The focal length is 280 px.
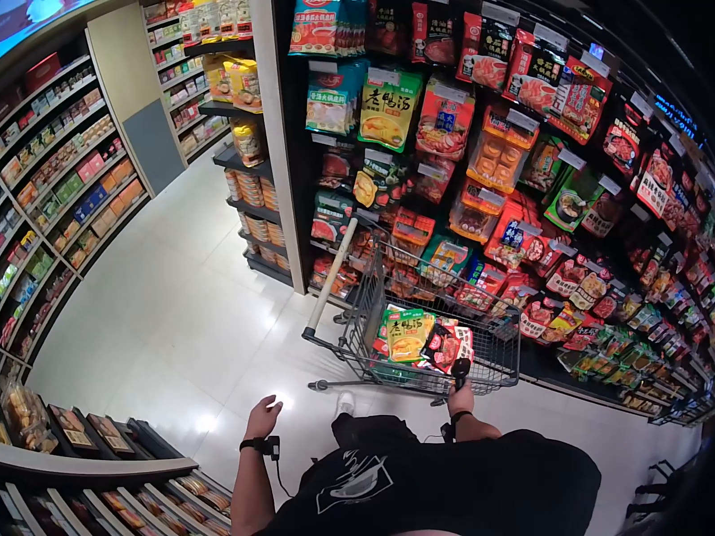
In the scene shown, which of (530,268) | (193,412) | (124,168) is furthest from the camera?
(124,168)

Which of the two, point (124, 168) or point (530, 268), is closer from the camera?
point (530, 268)

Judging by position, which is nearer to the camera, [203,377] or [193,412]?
[193,412]

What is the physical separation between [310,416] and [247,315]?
2.595 feet

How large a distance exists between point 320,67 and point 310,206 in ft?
2.243

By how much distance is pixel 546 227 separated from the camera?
946 mm

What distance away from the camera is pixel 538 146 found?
80.4 centimetres

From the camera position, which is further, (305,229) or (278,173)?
(305,229)

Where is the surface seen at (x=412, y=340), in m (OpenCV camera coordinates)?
(0.247, 0.318, 1.179)

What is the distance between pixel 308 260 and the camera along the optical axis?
1547 mm

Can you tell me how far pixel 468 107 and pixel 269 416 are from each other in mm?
1066

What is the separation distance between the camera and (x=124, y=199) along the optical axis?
5.935 feet

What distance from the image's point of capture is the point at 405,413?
1489mm

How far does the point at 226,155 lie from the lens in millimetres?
1126

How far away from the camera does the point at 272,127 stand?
0.848 m

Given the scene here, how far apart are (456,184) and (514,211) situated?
0.861ft

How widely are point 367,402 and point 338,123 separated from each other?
1403mm

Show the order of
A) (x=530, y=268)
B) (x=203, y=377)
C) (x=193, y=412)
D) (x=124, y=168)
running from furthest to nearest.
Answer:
(x=124, y=168), (x=203, y=377), (x=193, y=412), (x=530, y=268)

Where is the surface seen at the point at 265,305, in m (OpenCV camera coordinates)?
(-0.601, 0.252, 1.723)

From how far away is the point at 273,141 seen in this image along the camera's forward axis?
893 mm

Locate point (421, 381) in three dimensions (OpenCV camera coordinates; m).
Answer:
(0.297, 0.503, 1.133)

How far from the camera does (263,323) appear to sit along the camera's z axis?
1.671 metres

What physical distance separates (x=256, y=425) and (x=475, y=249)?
1088mm
